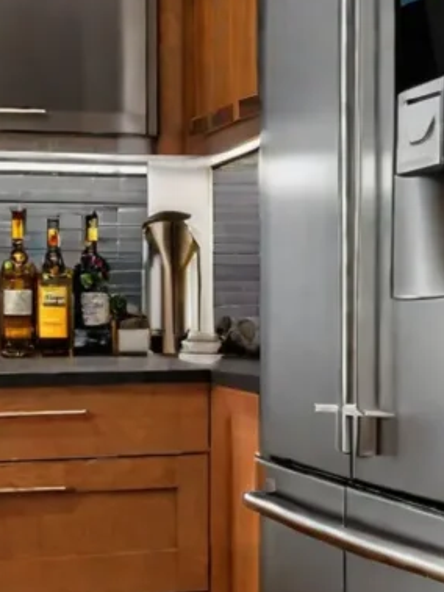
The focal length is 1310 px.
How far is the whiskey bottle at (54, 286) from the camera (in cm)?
325.6
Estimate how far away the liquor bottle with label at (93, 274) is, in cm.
339.3
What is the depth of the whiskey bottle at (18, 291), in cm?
325.4
